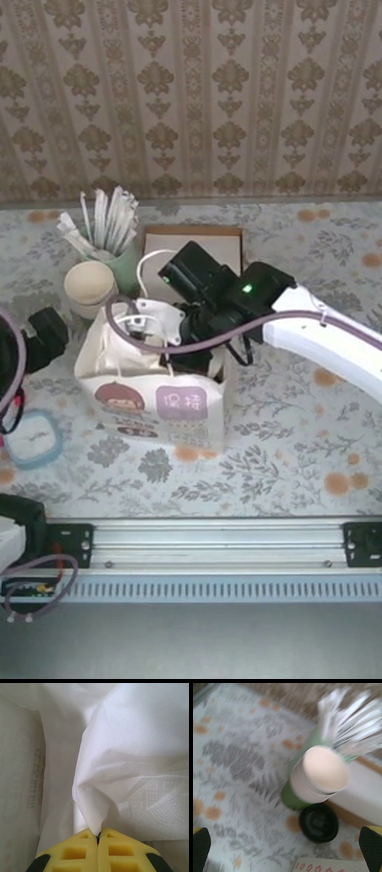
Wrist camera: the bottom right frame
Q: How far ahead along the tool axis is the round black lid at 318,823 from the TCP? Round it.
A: approximately 21 centimeters
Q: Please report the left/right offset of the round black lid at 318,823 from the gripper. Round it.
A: 8 centimeters to the right
